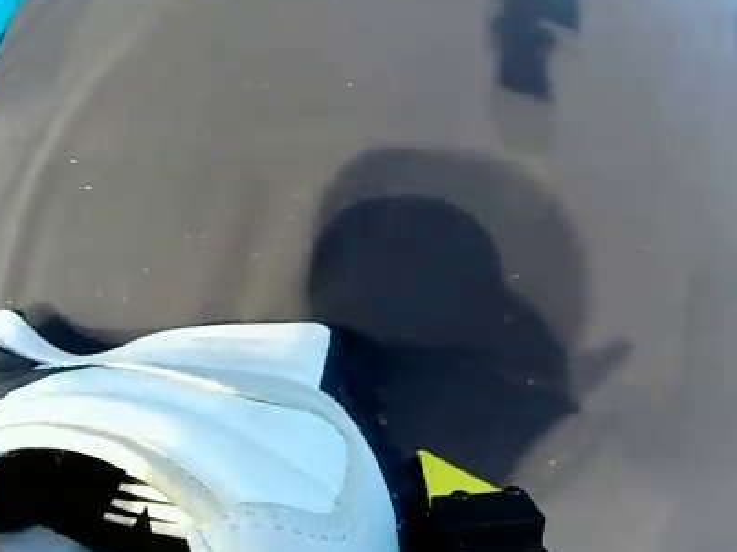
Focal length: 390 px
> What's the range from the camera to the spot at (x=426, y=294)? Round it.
13cm
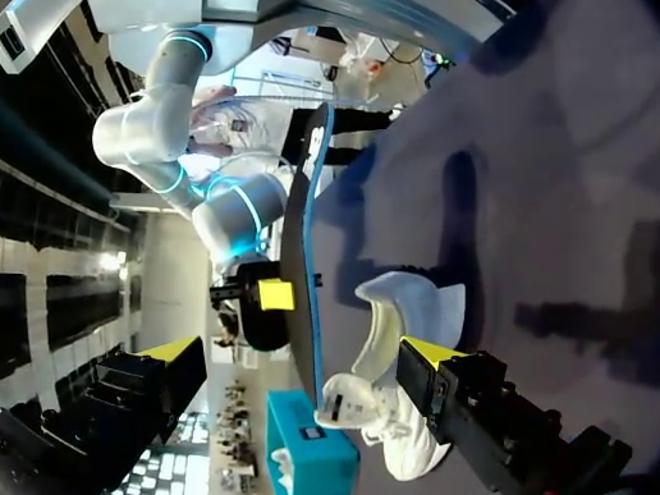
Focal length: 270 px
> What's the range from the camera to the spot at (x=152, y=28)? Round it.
32cm
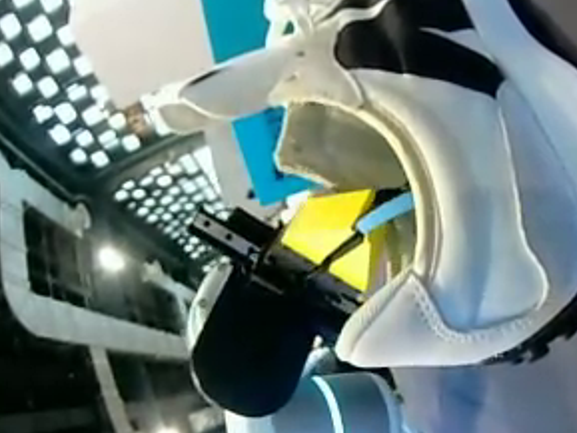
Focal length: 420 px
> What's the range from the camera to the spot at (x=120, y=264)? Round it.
708cm
